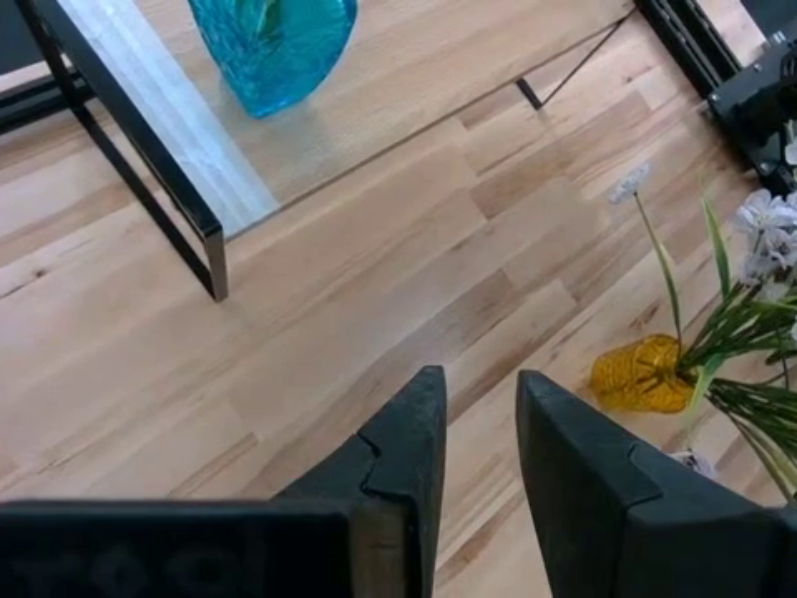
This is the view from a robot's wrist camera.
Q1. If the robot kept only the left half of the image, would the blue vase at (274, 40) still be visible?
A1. yes

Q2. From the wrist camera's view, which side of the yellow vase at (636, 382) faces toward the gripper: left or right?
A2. left

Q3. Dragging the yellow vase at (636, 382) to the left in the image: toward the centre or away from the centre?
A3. toward the centre

